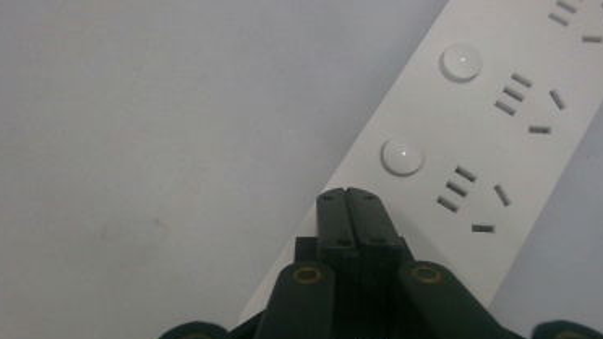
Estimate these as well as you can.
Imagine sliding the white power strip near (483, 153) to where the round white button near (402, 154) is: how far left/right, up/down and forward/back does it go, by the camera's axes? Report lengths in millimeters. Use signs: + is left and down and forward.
[29, 1, -1]

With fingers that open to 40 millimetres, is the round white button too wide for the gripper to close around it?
no

